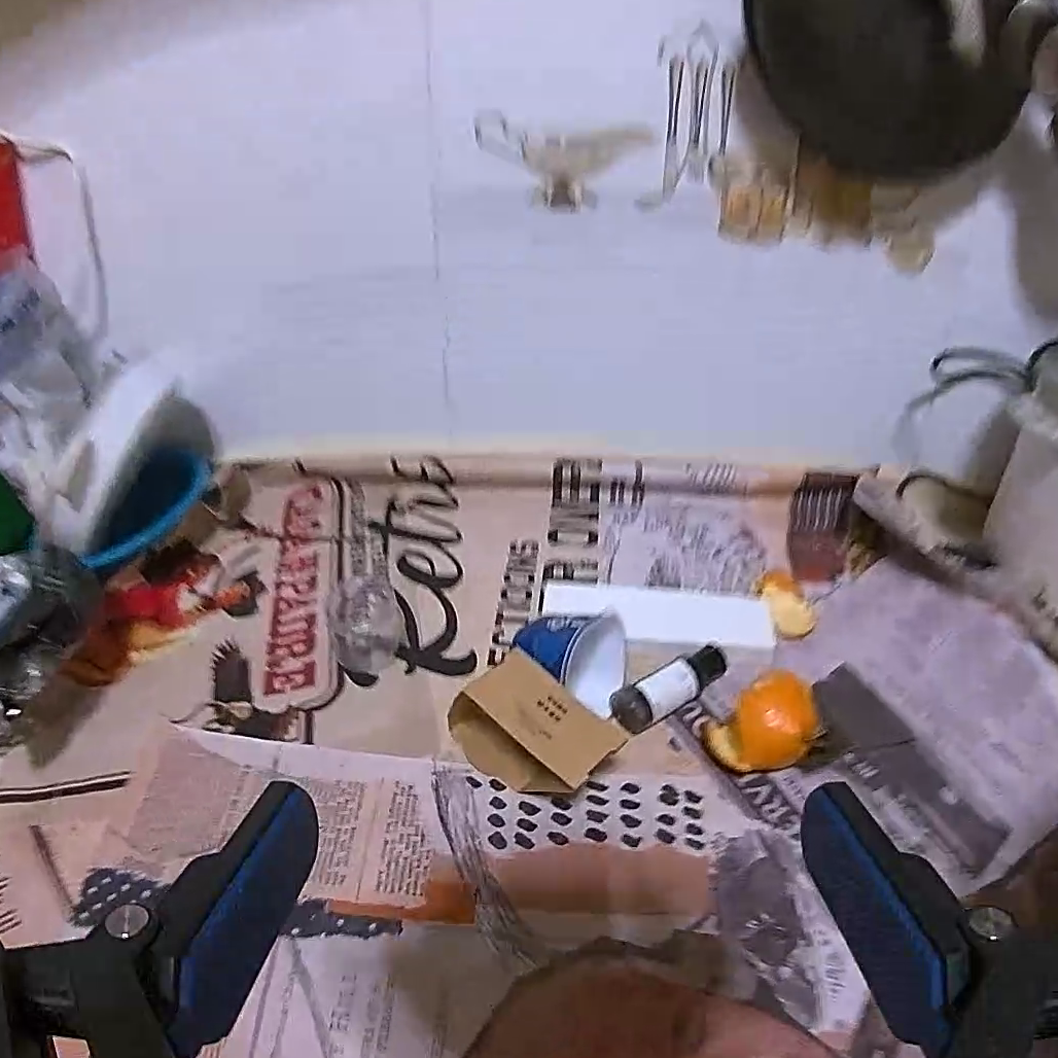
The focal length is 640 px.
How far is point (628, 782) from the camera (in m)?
0.35
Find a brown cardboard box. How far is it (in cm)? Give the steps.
Pixel: (515, 721)
Edge pixels: (467, 686), (586, 776)
Size in the image = sqrt((586 - 467)**2 + (776 - 686)**2) = 149 px
Real size ~ 7.6 cm
Distance = focal length * real size / size in the image = 640 * 7.6 / 149 = 32.6 cm
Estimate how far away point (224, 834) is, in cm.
31.5
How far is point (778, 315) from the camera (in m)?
0.46
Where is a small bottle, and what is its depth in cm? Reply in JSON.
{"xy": [651, 698], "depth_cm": 36.6}
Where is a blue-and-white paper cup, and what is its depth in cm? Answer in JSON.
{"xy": [584, 637], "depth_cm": 36.7}
